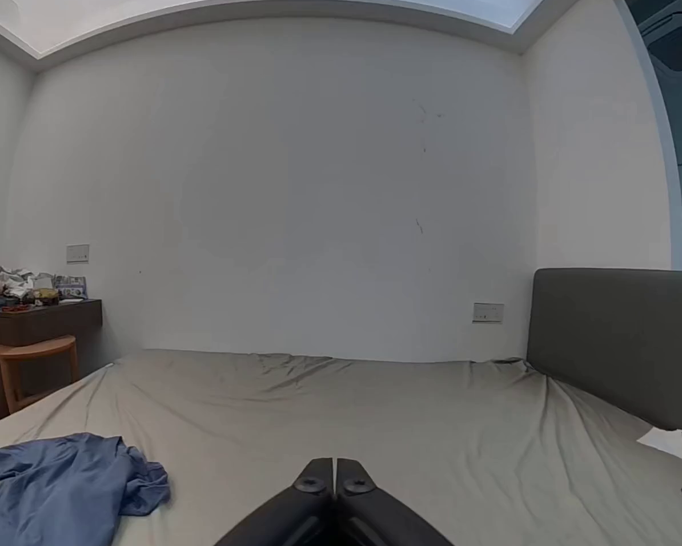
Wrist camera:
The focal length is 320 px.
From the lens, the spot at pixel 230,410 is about 0.831 m away.
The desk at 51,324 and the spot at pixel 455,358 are 1.892 m apart.
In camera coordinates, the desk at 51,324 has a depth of 1.015 m.
